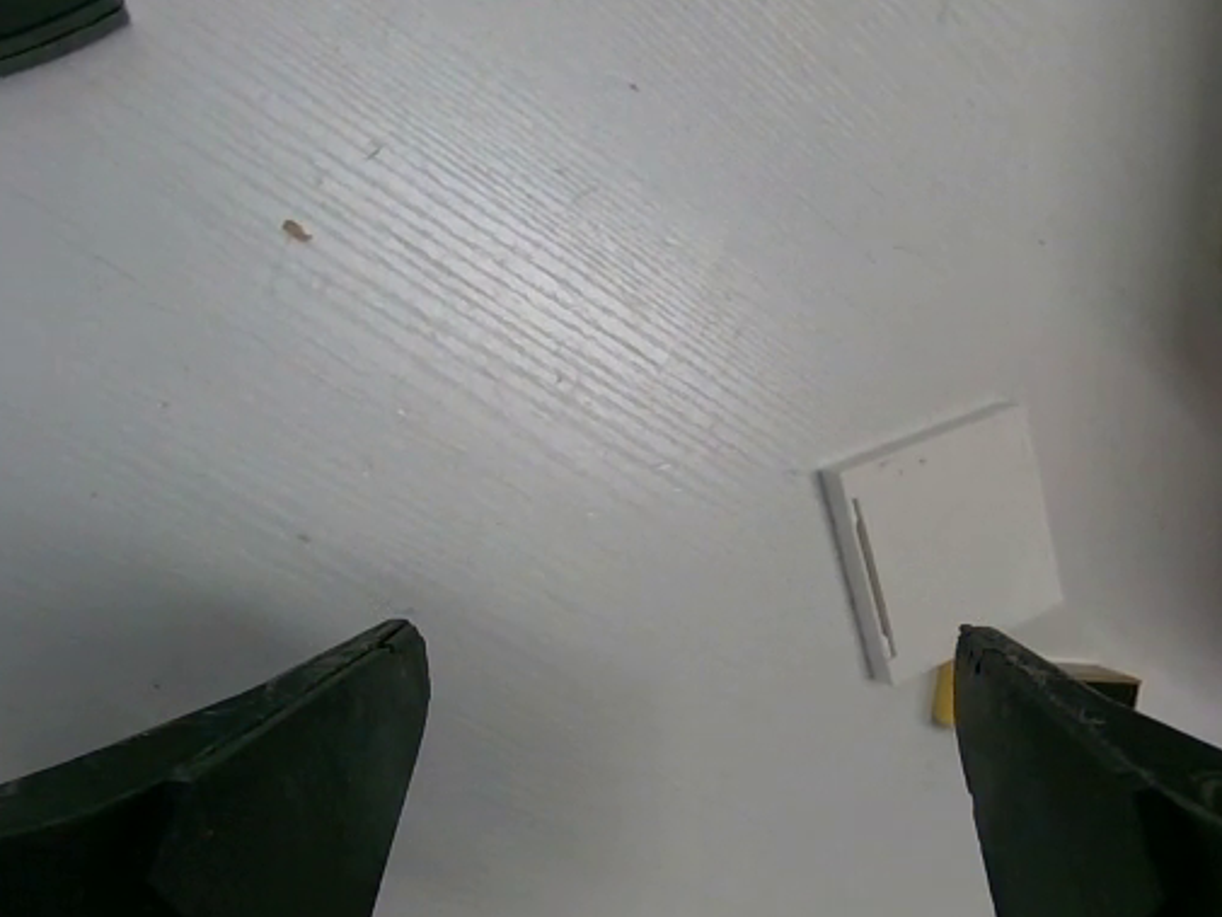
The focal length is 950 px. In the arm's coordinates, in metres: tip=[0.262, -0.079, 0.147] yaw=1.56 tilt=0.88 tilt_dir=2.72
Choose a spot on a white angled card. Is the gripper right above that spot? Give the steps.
White angled card: pixel (940, 511)
Going straight down, the gripper lands at: (498, 554)
Gap right in the picture ≈ 0.143 m
Gap up in the picture ≈ 0.010 m
Picture right, in the arm's axes = (cos(yaw), sin(yaw)) = (cos(1.56), sin(1.56)) = (0.011, 1.000)
Picture up, in the arm's axes = (-sin(yaw), cos(yaw)) = (-1.000, 0.011)
Move = gap right * picture right + gap up * picture up = 0.143 * (0.011, 1.000) + 0.010 * (-1.000, 0.011) = (-0.008, 0.143) m
Target = tip + move = (0.262, -0.079) + (-0.008, 0.143) = (0.254, 0.064) m
Length of the move = sqrt((-0.008)^2 + 0.143^2) = 0.143 m
Lined up (within 0.02 m)? 0.143 >= 0.02, so no
